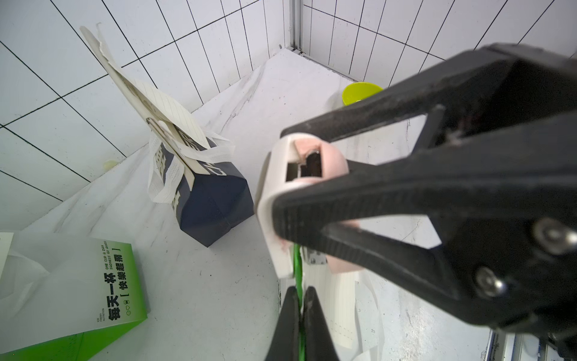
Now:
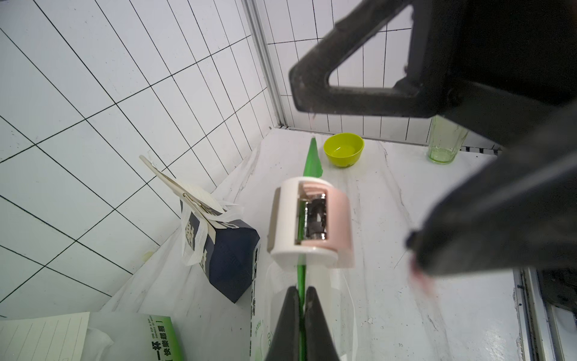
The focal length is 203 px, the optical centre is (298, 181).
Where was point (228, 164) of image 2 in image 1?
[221, 78]
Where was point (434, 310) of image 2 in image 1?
[412, 305]
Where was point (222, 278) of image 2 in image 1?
[196, 226]
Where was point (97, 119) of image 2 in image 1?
out of view
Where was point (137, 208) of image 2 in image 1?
[95, 104]
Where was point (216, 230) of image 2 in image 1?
[195, 175]
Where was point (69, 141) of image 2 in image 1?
out of view
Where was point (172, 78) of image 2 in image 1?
out of view
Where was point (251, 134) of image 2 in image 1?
[256, 47]
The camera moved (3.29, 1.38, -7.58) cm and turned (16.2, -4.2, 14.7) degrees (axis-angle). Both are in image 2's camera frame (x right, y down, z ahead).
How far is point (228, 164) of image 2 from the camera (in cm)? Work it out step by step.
Match in image 1: (221, 78)
Lens distortion: small, but non-square pixels can throw off triangulation
Depth by eye ~ 68.4 cm
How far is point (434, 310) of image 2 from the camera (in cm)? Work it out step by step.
Match in image 1: (412, 305)
Lens distortion: small, but non-square pixels can throw off triangulation
Depth by eye ~ 31.7 cm
